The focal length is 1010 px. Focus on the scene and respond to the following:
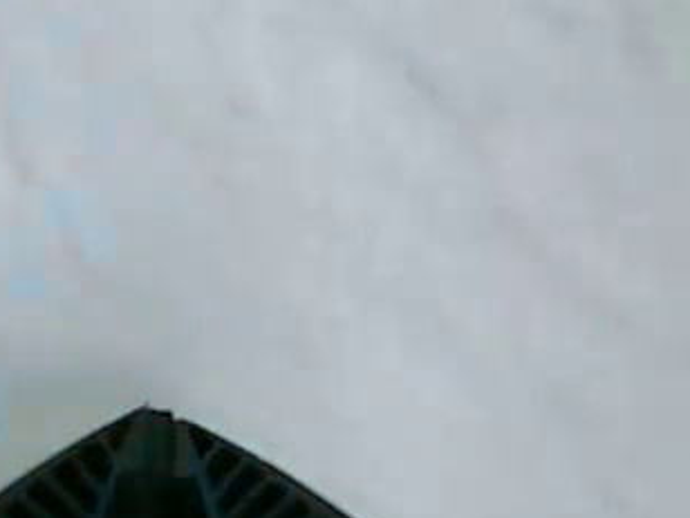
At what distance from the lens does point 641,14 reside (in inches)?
5.12

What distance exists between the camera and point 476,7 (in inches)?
5.07

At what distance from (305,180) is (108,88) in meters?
0.027

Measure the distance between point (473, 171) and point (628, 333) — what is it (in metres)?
0.029

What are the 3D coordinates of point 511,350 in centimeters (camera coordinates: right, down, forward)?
(2.1, 1.2, 13.2)

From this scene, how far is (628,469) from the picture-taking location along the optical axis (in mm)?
135

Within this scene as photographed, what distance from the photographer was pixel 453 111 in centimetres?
13.0

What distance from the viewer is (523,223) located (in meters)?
0.131

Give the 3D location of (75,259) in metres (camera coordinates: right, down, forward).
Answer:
(-0.035, 0.000, 0.127)

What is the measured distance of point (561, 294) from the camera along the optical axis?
0.434ft

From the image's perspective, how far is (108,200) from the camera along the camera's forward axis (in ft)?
0.417

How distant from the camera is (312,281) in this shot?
130 millimetres

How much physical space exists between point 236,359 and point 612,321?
0.048m

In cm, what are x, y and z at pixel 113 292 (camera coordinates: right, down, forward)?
(-3.0, 0.4, 12.8)

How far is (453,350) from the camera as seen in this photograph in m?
0.132

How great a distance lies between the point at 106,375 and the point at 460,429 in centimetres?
4.6

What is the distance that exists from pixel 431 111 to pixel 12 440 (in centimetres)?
6.9

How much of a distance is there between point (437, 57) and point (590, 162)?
0.075 feet
